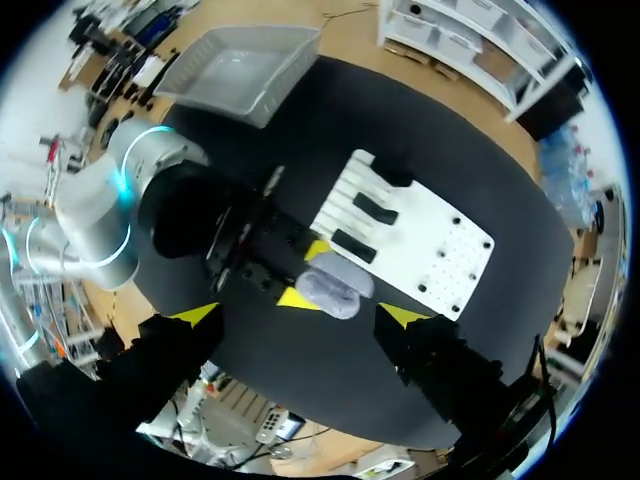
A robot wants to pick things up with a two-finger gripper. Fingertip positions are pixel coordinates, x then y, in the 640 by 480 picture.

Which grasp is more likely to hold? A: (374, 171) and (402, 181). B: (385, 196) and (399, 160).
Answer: B

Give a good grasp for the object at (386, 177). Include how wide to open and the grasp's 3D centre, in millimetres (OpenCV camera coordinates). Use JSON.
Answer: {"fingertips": [[382, 188], [395, 164]], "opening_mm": 46, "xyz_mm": [122, -85, 291]}

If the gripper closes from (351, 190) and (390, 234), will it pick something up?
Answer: Yes

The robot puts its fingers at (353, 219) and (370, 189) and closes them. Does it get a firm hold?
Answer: Yes

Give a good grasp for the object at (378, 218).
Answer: [[365, 223], [379, 198]]

